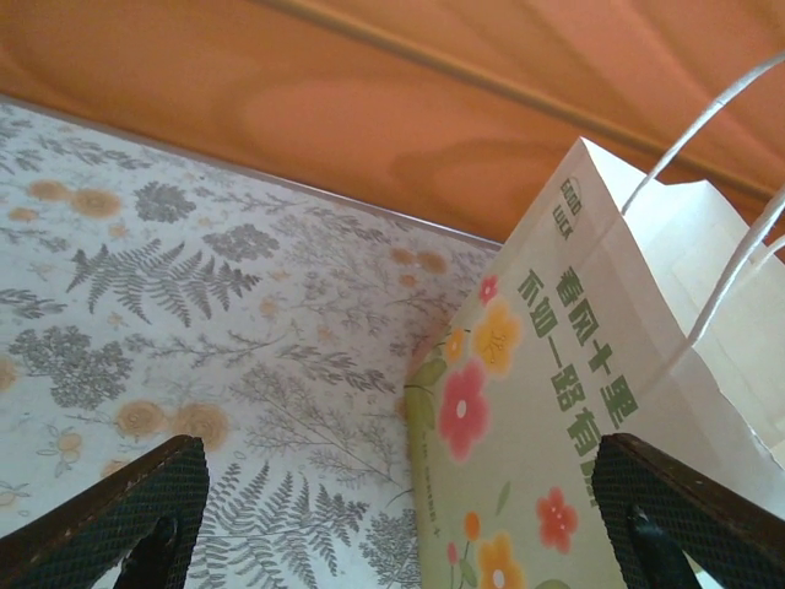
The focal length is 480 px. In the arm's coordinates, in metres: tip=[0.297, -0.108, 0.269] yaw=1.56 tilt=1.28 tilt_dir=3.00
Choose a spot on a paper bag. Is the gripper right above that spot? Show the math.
Paper bag: pixel (562, 355)
Spot straight below the gripper: below the picture
Gap right in the picture ≈ 0.118 m
Gap up in the picture ≈ 0.109 m
Picture right, in the arm's axes = (cos(yaw), sin(yaw)) = (cos(1.56), sin(1.56)) = (0.011, 1.000)
Picture up, in the arm's axes = (-sin(yaw), cos(yaw)) = (-1.000, 0.011)
Move = gap right × picture right + gap up × picture up = 0.118 × (0.011, 1.000) + 0.109 × (-1.000, 0.011) = (-0.108, 0.119) m
New position = tip + move = (0.297, -0.108) + (-0.108, 0.119) = (0.189, 0.011) m
Distance to move = √((-0.108)² + 0.119²) = 0.161 m
Lined up (within 0.02 m)? 0.161 ≥ 0.02, so no
